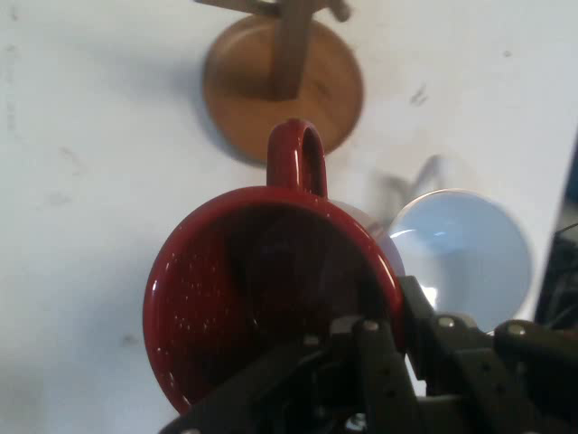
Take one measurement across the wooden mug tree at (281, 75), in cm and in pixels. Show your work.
Actual span ≈ 14.5 cm
Edge pixels: (204, 82), (358, 70)
Apparent span = √((358 − 204)² + (82 − 70)²) = 154 px
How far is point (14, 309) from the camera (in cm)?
44.4
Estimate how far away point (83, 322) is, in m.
0.448
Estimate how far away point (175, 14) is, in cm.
51.3
